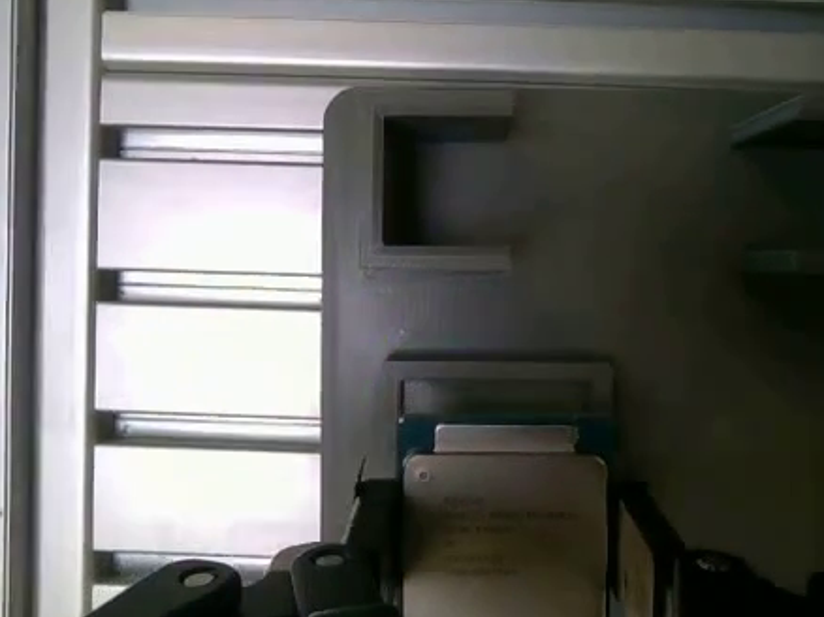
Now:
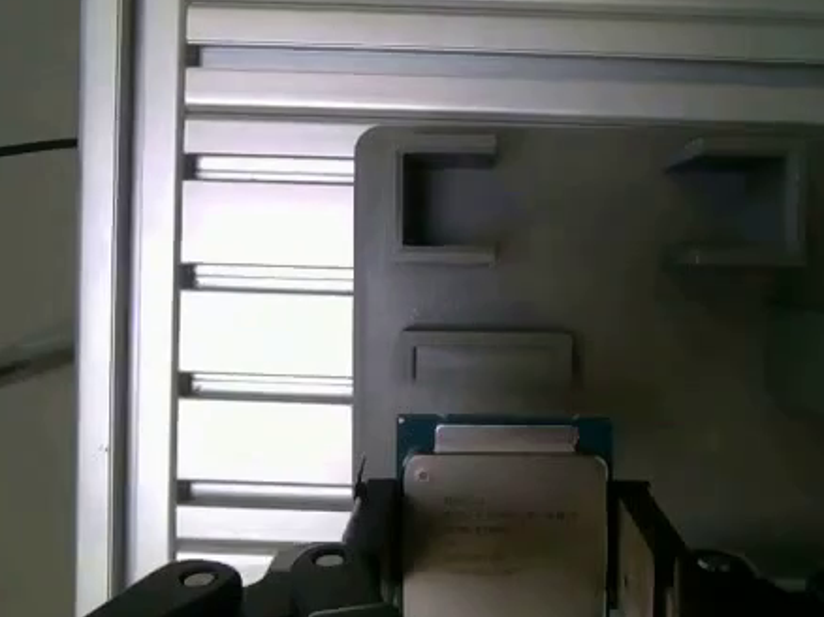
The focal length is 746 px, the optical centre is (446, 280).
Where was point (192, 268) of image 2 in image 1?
[115, 274]
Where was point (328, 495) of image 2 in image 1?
hidden
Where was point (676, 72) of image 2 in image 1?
[747, 18]
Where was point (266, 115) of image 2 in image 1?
[209, 75]
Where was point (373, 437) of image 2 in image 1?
[348, 499]
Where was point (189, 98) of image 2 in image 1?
[107, 53]
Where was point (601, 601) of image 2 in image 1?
on the gripper
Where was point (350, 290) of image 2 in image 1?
[318, 304]
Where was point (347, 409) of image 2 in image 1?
[313, 457]
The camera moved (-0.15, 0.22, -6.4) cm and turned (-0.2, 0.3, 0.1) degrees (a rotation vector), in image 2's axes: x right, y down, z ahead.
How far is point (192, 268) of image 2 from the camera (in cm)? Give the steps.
Match in image 1: (115, 274)
Lens distortion: small
With the camera's turn undone = (115, 274) rotated by (0.2, -0.3, -0.1) degrees = (110, 272)
Disparity in x = 110 - 192 = -82 px
Pixels from centre = 110 - 446 = -336 px
Depth = (focal length * move right - pixels from centre * move ahead) / disparity = (746 * (-0.15) - (-336) * (-6.4)) / (-82) = (-111.9 - 2150.4) / (-82) = -2262.3 / (-82) = 27.6 cm
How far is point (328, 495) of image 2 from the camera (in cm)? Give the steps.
Match in image 1: hidden, so can't triangulate
Estimated depth ≈ 27.1 cm
